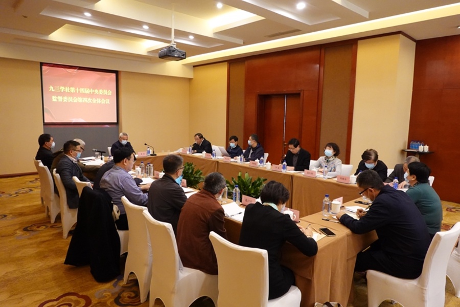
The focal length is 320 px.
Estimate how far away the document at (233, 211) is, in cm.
294.5
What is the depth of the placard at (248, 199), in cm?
316.3
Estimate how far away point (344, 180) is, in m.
4.471
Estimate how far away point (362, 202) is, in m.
3.481
